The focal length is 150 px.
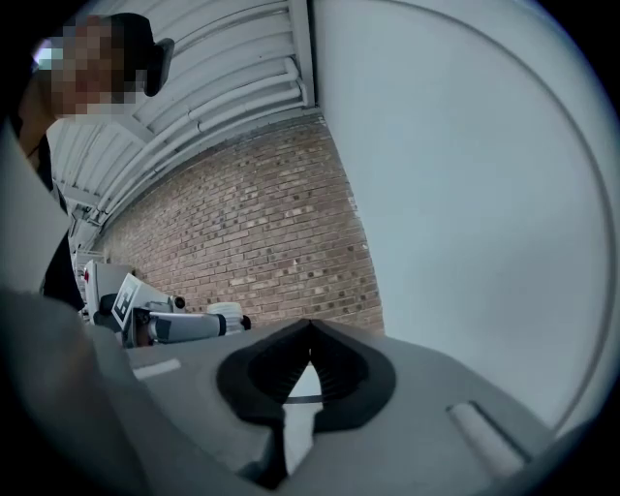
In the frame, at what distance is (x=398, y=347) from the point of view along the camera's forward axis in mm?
63

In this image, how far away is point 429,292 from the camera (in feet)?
1.392

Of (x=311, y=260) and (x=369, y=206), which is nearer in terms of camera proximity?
(x=369, y=206)

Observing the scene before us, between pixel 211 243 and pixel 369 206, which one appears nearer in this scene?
pixel 369 206

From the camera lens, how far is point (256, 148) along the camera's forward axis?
3.768ft

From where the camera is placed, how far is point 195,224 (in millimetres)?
1109

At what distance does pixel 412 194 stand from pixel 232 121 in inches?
63.07

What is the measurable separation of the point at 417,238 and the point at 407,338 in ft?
1.779

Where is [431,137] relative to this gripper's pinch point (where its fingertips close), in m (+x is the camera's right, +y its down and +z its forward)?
(0.318, -0.343, 0.155)

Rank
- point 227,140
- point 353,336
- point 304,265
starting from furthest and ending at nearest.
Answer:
point 227,140
point 304,265
point 353,336

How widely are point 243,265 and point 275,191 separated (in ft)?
2.051

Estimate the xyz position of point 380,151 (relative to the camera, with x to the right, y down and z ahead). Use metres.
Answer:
(0.291, -0.414, 0.528)

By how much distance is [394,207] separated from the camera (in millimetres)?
555

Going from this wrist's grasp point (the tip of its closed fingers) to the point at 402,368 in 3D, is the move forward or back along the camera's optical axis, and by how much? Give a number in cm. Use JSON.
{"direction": "back", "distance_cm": 6.2}

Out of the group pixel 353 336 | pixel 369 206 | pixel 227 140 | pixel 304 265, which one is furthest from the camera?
pixel 227 140

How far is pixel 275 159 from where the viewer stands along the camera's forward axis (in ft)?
3.669

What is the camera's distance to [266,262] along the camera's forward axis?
3.379 feet

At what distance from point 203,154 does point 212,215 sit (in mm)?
795

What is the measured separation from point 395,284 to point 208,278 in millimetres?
1339

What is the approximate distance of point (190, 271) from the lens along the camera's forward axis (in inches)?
42.00

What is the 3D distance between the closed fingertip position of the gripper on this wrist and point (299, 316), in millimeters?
971

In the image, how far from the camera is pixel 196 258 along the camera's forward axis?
3.526 ft

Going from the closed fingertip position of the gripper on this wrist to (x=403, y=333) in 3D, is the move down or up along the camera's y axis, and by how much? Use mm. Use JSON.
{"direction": "down", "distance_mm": 411}

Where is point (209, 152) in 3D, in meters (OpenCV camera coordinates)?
(-1.084, -1.010, 1.194)

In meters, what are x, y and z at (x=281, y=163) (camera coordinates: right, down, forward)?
(-0.259, -0.710, 1.110)

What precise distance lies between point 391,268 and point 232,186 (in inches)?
53.01

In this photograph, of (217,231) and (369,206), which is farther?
(217,231)
